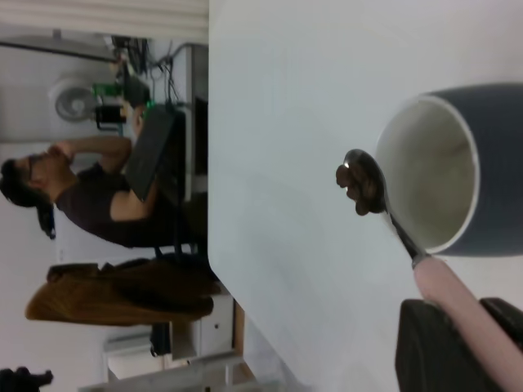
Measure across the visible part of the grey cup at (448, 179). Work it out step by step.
Physical size ≈ 8.0 cm
Opposite edges: (448, 89), (448, 256)
Size in pixels = 256 - 89 = 167 px
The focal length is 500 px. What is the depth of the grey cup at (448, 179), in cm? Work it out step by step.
Depth = focal length * physical size / size in pixels = 500 * 8.0 / 167 = 24.0 cm
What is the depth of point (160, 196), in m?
1.77
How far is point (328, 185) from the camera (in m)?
0.50
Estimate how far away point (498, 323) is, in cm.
11.0
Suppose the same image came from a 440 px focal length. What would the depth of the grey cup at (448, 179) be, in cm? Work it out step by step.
Depth = focal length * physical size / size in pixels = 440 * 8.0 / 167 = 21.1 cm
